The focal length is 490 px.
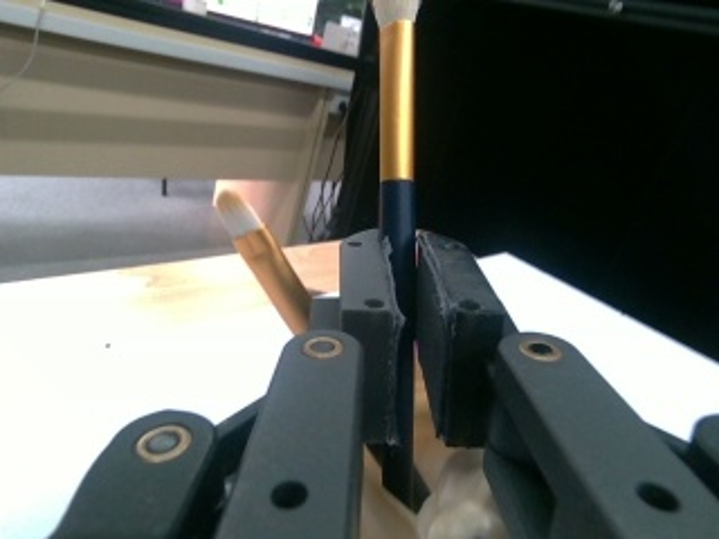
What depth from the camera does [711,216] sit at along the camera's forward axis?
0.92m

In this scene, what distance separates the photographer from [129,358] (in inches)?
8.64

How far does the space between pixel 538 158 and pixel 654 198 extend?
0.28 meters

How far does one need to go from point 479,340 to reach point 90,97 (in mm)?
1409

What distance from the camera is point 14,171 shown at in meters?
1.19

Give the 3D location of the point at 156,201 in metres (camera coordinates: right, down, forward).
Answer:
(-0.894, -0.302, 2.125)

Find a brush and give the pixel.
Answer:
[396,135]

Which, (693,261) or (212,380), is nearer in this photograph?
(212,380)

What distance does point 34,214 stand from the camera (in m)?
1.76

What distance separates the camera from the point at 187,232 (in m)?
1.95

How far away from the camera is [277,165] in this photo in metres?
1.69

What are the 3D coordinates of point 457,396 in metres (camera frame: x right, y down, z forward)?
(0.016, 0.021, 0.082)

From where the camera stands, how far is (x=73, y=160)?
1.26 m

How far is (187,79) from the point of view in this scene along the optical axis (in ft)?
4.44

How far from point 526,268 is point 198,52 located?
3.834 ft

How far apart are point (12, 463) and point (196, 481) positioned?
0.15m

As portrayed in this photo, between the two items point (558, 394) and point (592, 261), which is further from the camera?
point (592, 261)

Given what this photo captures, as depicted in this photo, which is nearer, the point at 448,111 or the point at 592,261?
the point at 592,261
